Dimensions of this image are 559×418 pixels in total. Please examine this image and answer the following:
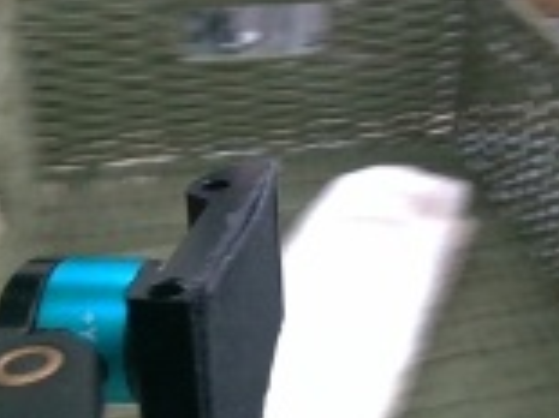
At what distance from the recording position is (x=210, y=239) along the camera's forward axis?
86 millimetres

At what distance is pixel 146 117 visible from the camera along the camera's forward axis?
0.464 meters

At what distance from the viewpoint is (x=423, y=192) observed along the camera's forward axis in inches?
16.42

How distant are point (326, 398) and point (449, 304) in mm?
85

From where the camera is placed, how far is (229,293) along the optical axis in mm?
82

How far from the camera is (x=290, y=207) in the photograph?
0.446 m

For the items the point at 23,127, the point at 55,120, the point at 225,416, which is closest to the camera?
the point at 225,416

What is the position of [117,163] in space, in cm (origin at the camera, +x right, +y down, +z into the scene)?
(-9.2, -2.7, 47.6)

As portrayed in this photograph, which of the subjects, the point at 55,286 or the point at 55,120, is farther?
the point at 55,120

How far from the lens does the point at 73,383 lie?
2.70 inches

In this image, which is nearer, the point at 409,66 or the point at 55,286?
the point at 55,286

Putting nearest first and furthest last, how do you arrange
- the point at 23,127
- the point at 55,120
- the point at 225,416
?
the point at 225,416
the point at 23,127
the point at 55,120

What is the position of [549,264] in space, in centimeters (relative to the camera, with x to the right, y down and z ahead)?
(13.9, 2.9, 38.7)

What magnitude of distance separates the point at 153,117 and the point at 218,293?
1.297 feet

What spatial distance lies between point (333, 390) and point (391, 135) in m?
0.213

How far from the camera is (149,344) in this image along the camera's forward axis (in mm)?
76

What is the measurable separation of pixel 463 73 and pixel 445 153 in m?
0.051

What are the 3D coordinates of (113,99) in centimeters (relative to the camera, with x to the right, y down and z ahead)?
(-9.0, -6.2, 45.3)

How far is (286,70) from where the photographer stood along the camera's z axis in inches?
18.10

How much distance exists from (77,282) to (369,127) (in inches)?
16.39

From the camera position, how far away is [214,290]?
7.8 centimetres

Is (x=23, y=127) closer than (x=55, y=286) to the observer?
No

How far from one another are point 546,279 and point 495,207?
0.065 metres
